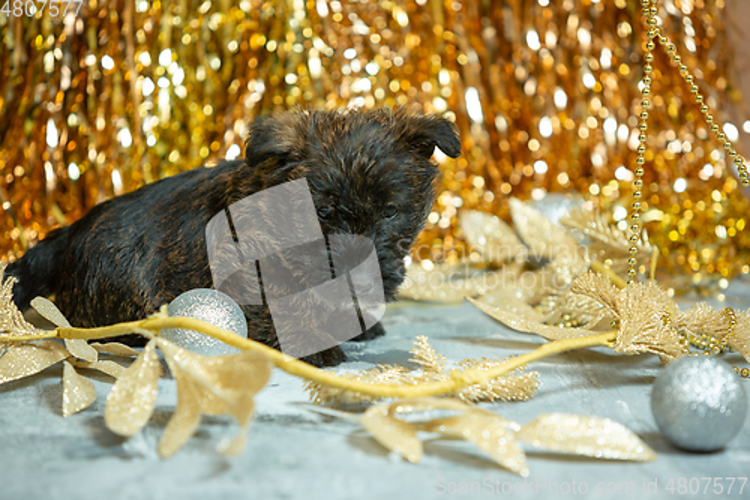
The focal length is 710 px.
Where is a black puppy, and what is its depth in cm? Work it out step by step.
Location: (183, 204)
Opposite edges: (17, 290), (458, 146)
Size in pixels = √((458 − 17)² + (290 − 146)²) = 464 px
Actual size ≈ 37.1 cm
Distance from the camera = focal length × actual size ÷ size in pixels = 710 × 37.1 ÷ 464 = 56.8 cm
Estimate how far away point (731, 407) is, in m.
0.390
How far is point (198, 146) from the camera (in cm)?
85.0
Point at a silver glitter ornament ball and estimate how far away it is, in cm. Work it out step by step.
Location: (209, 314)
Opposite edges: (167, 311), (246, 326)
Size in pixels = √((246 − 167)² + (326 − 311)²) = 80 px
Actual size ≈ 5.4 cm
Distance from the camera = focal length × actual size ÷ size in pixels = 710 × 5.4 ÷ 80 = 47.9 cm
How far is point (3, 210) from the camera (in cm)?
80.9
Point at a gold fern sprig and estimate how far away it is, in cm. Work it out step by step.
Location: (431, 373)
Opposite edges: (305, 385), (536, 376)
Size in pixels = √((536 − 305)² + (385 − 376)²) = 231 px
Actual size ≈ 14.8 cm
Distance from the camera = focal length × actual size ÷ size in pixels = 710 × 14.8 ÷ 231 = 45.5 cm
